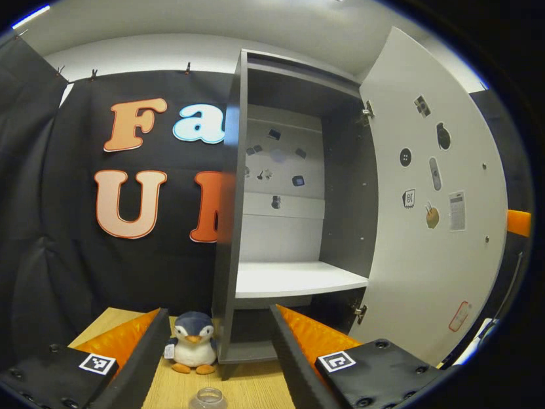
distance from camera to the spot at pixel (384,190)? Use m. about 0.480 m
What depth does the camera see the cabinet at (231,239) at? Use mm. about 369 mm
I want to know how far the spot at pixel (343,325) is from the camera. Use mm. about 496 mm
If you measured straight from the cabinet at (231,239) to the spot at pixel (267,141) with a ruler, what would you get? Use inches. about 19.6 in
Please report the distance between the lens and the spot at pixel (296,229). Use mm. about 720 mm
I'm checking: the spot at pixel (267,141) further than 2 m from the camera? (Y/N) N
